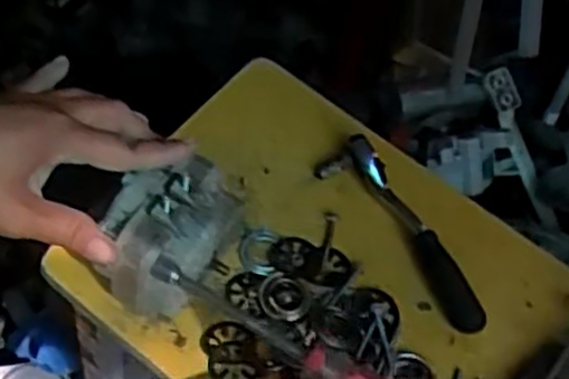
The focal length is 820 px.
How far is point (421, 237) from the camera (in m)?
0.527
